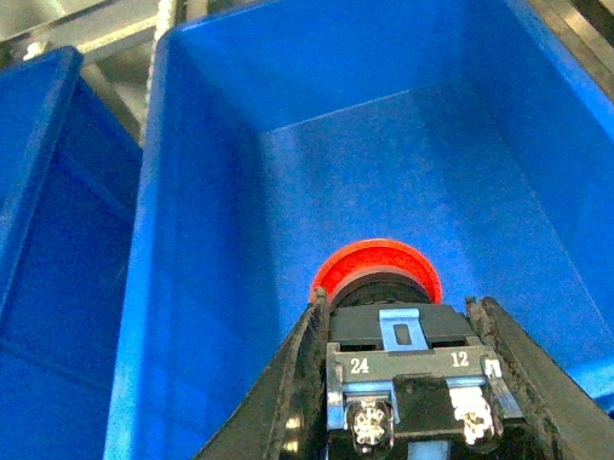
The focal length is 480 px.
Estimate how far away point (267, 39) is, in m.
0.524
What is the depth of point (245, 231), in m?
0.499
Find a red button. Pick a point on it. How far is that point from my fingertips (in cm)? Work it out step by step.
Where the fingertips would meet: pixel (404, 314), depth ≈ 10.0 cm
Red button: pixel (378, 266), depth ≈ 12.0 cm
Forward = object depth − fingertip depth = 12.0 − 10.0 = 2.0 cm
Right of the fingertips ≈ -0.5 cm
Down from the fingertips ≈ -0.7 cm
Distance = √(forward² + right² + down²) = √(2.0² + (-0.5)² + (-0.7)²) = 2.2 cm
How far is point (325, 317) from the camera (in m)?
0.088
